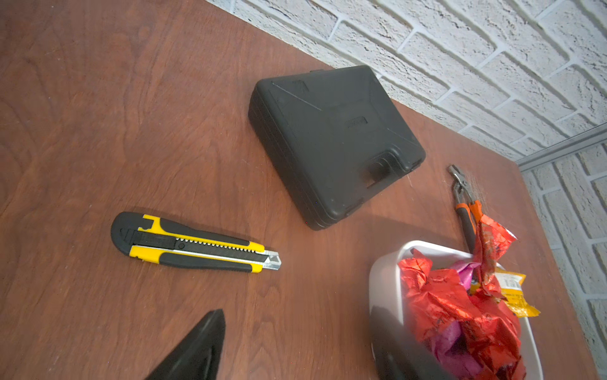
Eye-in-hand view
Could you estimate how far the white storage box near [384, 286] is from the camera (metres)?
About 0.254 metres
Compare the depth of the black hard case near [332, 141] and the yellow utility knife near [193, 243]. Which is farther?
The black hard case
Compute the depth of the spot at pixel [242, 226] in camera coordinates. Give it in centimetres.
About 25.5 centimetres
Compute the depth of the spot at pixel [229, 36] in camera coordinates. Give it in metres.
About 0.364 metres
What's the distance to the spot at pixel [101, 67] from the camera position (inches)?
About 10.2 inches
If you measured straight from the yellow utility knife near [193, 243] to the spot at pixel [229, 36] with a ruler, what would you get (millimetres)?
About 335 millimetres
